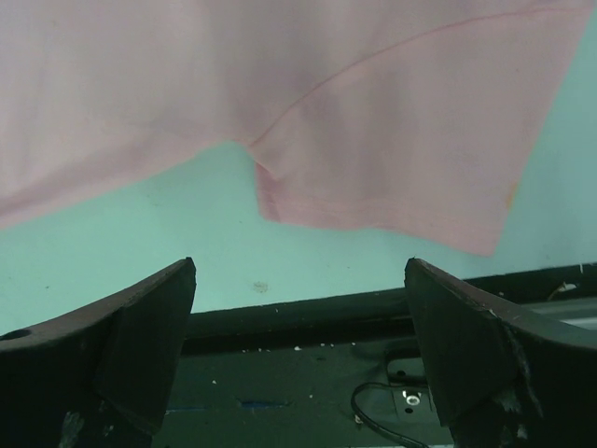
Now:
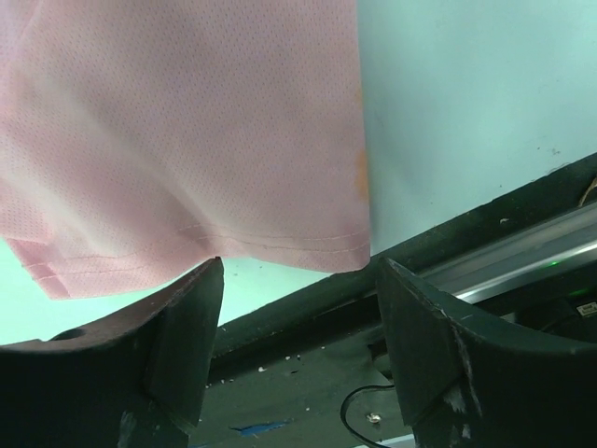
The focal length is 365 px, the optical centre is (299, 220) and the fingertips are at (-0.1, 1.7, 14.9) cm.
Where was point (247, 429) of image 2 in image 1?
[248, 404]
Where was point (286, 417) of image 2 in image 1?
[289, 400]
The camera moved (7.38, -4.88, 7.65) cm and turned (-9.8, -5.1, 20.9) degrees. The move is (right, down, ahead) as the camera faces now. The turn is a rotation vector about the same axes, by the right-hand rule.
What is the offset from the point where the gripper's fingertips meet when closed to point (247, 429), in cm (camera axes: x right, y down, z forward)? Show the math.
In image 1: (248, 404)
Lens distortion: small
Without the rotation = (248, 404) rotated by (9.8, 5.1, -20.9) degrees = (336, 332)
Shift in y = 332 - 429 = -97 px
Pixels from centre = 332 - 220 = 112 px
Depth = (focal length * move down - pixels from centre * move ahead) / shift = (365 * (-4.88) - 112 * 7.65) / (-97) = (-1781.2 - 856.8) / (-97) = -2638 / (-97) = 27.2 cm
Right of the camera ~ -3.9 cm
Down from the camera ~ 16.0 cm
Offset = (right, down, depth) - fingertips = (-3.9, 16.0, 27.2) - (-0.1, 1.7, 14.9) = (-3.8, 14.3, 12.3) cm
Between the fingers? no
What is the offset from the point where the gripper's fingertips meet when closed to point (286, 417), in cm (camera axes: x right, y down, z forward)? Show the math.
In image 1: (289, 400)
Lens distortion: small
Without the rotation = (289, 400) rotated by (9.8, 5.1, -20.9) degrees = (371, 317)
Shift in y = 317 - 417 = -100 px
Pixels from centre = 317 - 220 = 97 px
Depth = (focal length * move down - pixels from centre * move ahead) / shift = (365 * (-4.88) - 97 * 7.65) / (-100) = (-1781.2 - 742.05) / (-100) = -2523.25 / (-100) = 25.2 cm
Right of the camera ~ -0.9 cm
Down from the camera ~ 13.9 cm
Offset = (right, down, depth) - fingertips = (-0.9, 13.9, 25.2) - (-0.1, 1.7, 14.9) = (-0.8, 12.2, 10.3) cm
Between the fingers? no
